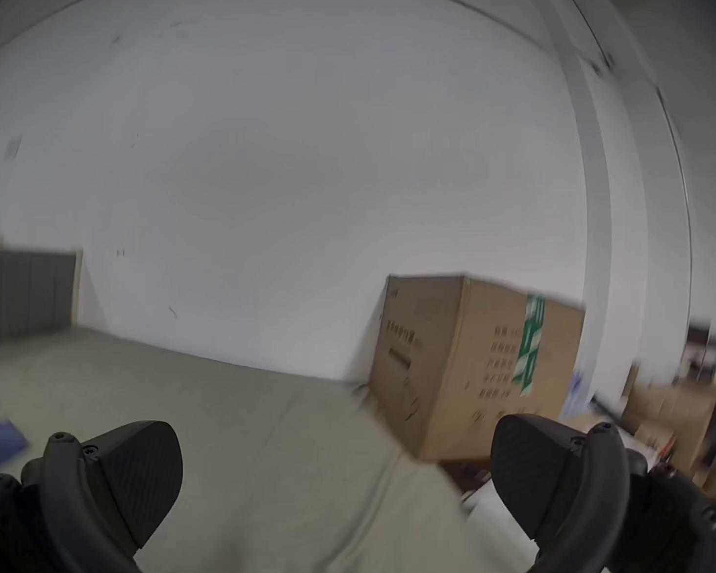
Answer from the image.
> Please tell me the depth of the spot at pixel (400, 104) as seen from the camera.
About 122.3 centimeters
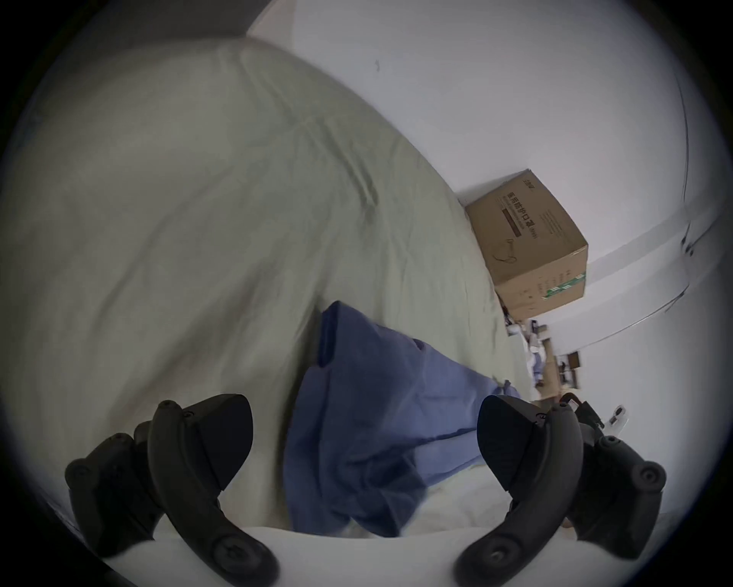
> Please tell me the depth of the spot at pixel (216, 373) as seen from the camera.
About 10.0 centimeters
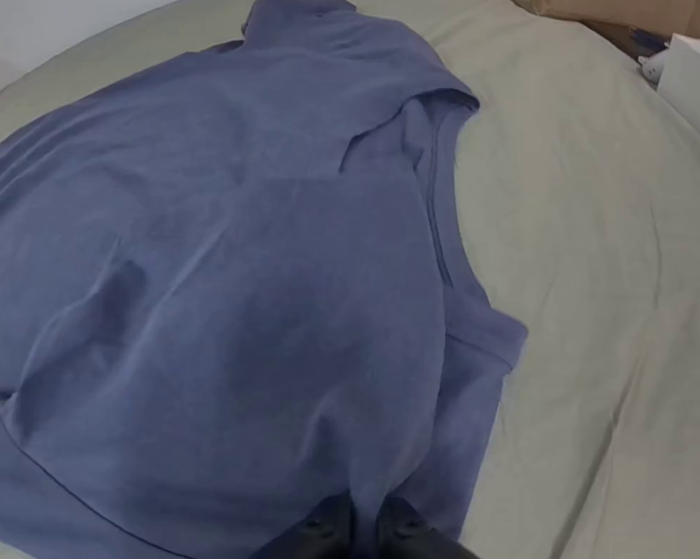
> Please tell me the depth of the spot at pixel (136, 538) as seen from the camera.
About 11.6 centimeters
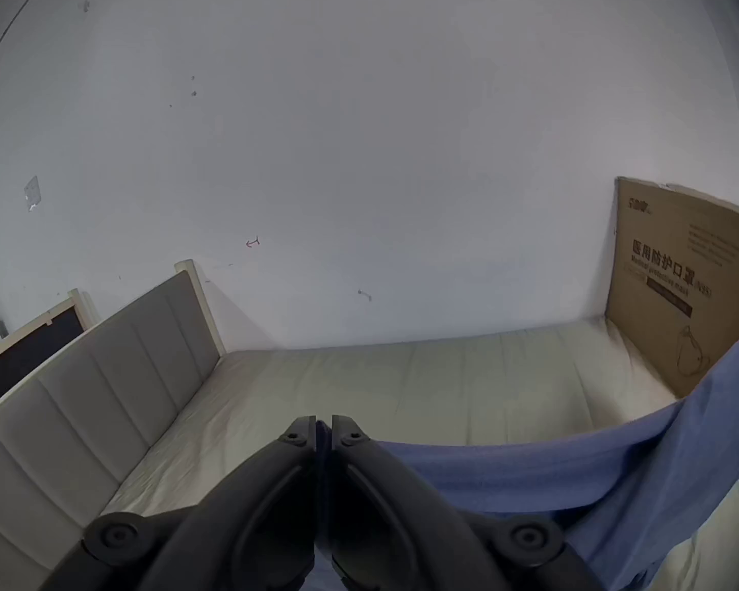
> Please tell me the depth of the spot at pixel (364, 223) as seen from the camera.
About 84.0 centimeters
